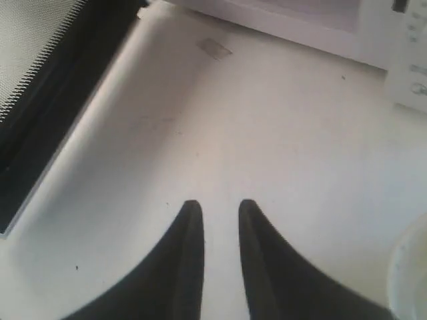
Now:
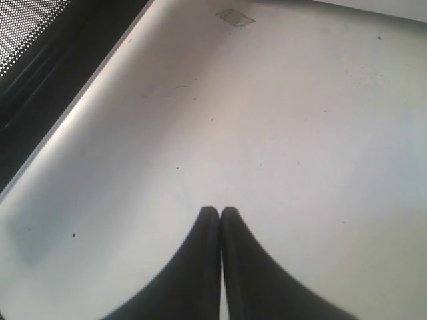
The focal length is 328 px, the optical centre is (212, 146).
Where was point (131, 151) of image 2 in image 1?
[123, 186]
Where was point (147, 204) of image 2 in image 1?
[141, 237]
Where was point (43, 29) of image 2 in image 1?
[34, 74]
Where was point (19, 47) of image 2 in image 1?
[14, 95]
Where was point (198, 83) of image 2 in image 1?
[182, 117]
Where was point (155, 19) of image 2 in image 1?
[139, 48]
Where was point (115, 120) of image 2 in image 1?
[107, 154]
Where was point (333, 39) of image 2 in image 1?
[302, 75]
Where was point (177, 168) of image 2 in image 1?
[166, 202]
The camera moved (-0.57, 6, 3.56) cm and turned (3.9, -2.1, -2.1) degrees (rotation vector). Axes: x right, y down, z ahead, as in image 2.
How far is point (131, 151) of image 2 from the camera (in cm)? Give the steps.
Same point in image 1: (123, 186)
Lens distortion: small
With the camera's turn undone = (123, 186) rotated by (-3.9, 2.1, 2.1) degrees = (133, 205)
Disparity in y = 205 − 151 = 54 px
Pixels from centre = 205 − 146 = 59 px
Depth = (focal length × move down − pixels from centre × move ahead) ÷ disparity = (328 × 6 − 59 × 3.56) ÷ 54 = (1968 − 210.04) ÷ 54 = 1757.96 ÷ 54 = 32.6 cm
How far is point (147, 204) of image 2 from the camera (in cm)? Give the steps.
Same point in image 1: (141, 237)
Lens distortion: small
With the camera's turn undone = (141, 237) rotated by (-3.9, 2.1, 2.1) degrees = (148, 258)
Disparity in y = 258 − 204 = 54 px
Pixels from centre = 258 − 146 = 112 px
Depth = (focal length × move down − pixels from centre × move ahead) ÷ disparity = (328 × 6 − 112 × 3.56) ÷ 54 = (1968 − 398.72) ÷ 54 = 1569.28 ÷ 54 = 29.1 cm
